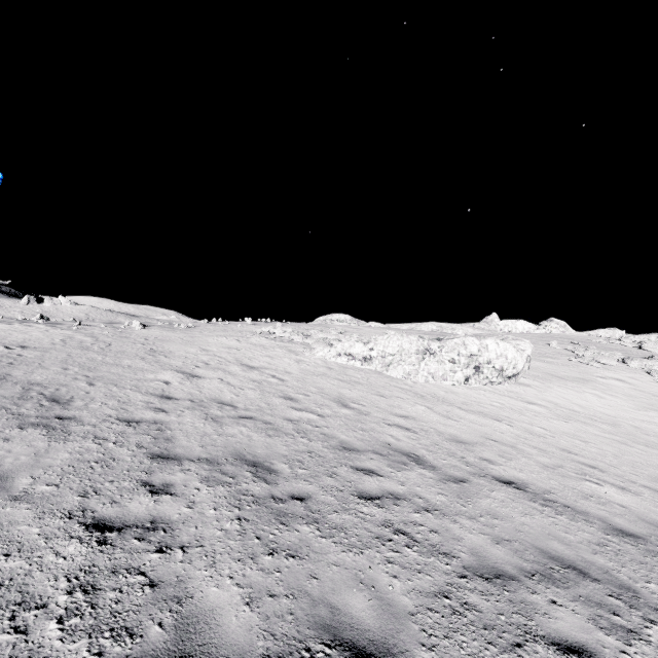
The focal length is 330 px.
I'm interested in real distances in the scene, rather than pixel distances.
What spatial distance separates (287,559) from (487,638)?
7.72 feet

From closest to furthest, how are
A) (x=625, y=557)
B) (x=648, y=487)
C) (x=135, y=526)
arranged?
(x=135, y=526) → (x=625, y=557) → (x=648, y=487)

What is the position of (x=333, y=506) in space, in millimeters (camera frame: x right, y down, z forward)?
(79, 3041, 5641)

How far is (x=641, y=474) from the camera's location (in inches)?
401

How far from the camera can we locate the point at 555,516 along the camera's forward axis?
6.74 m

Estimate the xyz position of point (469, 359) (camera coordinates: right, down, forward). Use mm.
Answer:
(7352, 1589, 17234)

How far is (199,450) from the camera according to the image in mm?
6859

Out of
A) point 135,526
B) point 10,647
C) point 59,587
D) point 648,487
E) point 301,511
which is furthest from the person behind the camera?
point 648,487

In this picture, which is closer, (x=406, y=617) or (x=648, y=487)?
(x=406, y=617)

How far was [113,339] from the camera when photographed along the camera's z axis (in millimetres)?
17484

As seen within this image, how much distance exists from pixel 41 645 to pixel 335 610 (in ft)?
8.57

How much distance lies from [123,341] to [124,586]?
1653cm

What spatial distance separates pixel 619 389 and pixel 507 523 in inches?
774

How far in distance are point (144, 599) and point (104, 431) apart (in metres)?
4.86

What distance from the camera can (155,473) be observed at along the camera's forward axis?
224 inches

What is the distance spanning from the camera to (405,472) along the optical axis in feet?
24.6

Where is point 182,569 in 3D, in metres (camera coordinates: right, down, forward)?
(-1.66, 2.72, 3.73)

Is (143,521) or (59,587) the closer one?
(59,587)

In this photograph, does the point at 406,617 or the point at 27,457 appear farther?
the point at 27,457

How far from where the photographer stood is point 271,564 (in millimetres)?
4020

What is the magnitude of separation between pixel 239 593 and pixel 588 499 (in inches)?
337

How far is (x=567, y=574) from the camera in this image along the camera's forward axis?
4.91 m

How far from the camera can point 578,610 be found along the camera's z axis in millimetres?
4215
